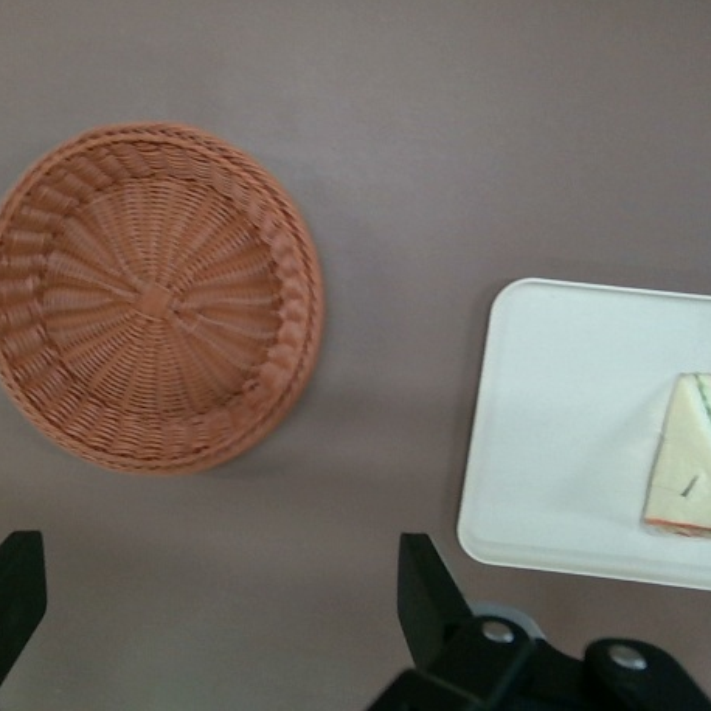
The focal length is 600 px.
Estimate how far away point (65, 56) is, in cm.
53.0
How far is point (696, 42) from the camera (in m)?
0.494
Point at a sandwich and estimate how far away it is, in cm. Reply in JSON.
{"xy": [707, 460], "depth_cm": 49.0}
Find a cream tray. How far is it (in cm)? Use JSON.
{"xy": [561, 430], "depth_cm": 54.6}
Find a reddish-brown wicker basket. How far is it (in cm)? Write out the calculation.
Pixel: (149, 294)
Endpoints: (151, 124), (151, 472)
Size in the image = 472 - 124 = 348 px
Physical size ≈ 29.0 cm
Depth = focal length * physical size / size in the image = 600 * 29.0 / 348 = 50.0 cm
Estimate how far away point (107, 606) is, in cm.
60.5
